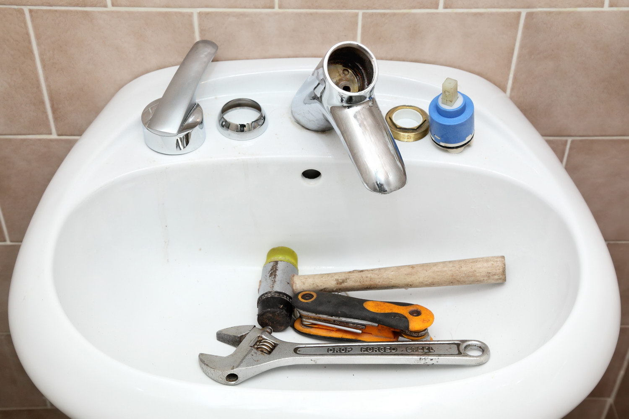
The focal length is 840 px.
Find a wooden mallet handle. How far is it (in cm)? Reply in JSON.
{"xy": [406, 275], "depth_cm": 78.3}
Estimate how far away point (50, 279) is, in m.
0.689
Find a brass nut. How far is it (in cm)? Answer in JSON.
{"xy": [407, 130], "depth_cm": 81.2}
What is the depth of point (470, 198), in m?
0.807
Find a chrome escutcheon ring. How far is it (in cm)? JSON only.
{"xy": [242, 128], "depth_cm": 80.8}
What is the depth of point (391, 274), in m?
0.785
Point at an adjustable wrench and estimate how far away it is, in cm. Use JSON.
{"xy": [292, 353], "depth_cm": 71.3}
